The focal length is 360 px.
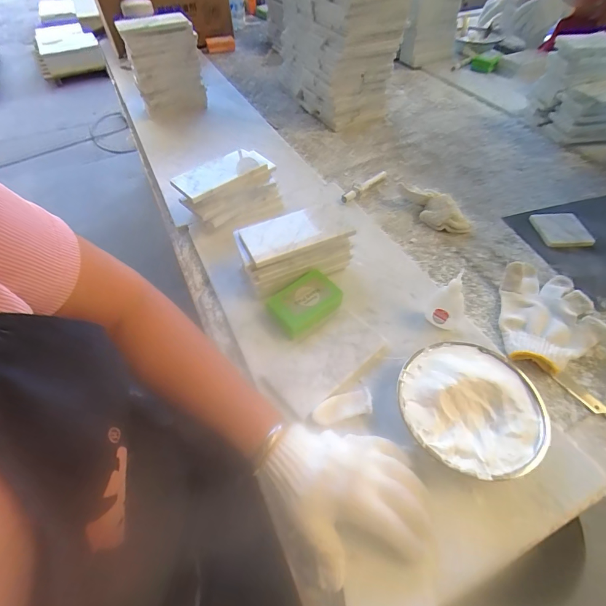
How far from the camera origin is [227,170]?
574mm

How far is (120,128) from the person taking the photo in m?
1.741

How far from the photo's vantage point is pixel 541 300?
1.657ft

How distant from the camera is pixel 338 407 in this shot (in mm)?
408

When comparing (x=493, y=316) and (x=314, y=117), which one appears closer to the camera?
(x=493, y=316)

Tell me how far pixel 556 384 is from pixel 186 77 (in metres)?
0.869

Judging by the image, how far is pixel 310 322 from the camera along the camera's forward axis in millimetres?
470

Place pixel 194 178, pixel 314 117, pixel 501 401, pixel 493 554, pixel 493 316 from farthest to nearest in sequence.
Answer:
pixel 314 117 > pixel 194 178 > pixel 493 316 > pixel 501 401 > pixel 493 554

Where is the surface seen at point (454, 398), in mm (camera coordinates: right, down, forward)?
(161, 102, 380)

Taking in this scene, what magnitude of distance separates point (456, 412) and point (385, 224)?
1.174 ft

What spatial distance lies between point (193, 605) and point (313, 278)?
40.6cm

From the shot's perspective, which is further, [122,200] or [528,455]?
[122,200]

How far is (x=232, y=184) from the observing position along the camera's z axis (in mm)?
563

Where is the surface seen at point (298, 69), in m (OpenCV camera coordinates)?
(-0.010, -0.517, 0.789)

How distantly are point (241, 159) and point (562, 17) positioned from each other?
1162 millimetres

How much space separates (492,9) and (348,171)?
3.154 feet

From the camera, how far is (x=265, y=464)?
327mm

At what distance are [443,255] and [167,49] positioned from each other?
0.652 metres

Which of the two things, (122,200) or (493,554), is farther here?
(122,200)

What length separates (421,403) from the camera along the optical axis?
37.9 cm

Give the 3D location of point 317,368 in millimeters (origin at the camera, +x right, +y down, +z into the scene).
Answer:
(18, 80, 437)

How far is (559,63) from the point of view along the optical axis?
0.759 m

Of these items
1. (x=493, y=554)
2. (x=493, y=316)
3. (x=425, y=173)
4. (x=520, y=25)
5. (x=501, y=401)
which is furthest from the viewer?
(x=520, y=25)
